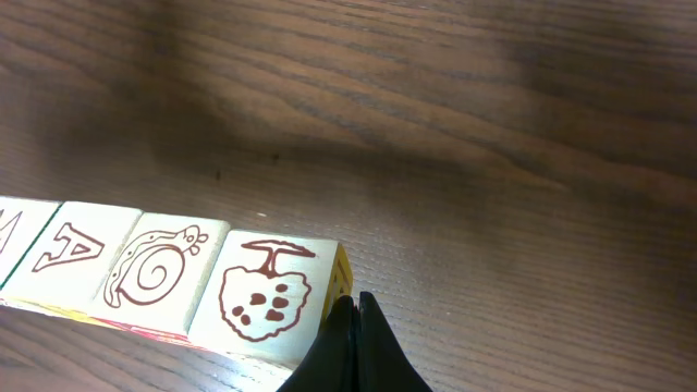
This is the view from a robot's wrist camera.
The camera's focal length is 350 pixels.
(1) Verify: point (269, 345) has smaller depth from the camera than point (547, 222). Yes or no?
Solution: Yes
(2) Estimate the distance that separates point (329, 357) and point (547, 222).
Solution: Roughly 16.3 centimetres in a straight line.
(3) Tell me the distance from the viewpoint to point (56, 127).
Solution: The depth is 23.7 centimetres.
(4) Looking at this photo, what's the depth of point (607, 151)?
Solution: Roughly 18.3 centimetres from the viewpoint.
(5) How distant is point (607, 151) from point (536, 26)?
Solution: They're about 7.9 centimetres apart.
